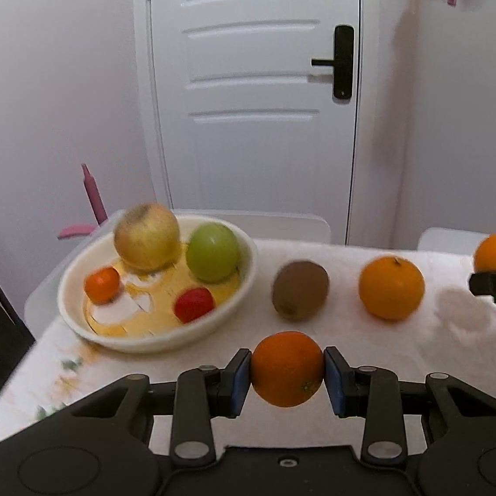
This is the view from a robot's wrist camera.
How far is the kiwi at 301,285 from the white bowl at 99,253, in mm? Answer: ~234 mm
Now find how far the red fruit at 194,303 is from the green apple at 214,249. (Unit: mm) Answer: ~59 mm
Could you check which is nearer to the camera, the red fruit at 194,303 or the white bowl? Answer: the red fruit
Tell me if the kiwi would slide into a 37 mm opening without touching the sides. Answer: no
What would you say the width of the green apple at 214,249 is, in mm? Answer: ~51 mm
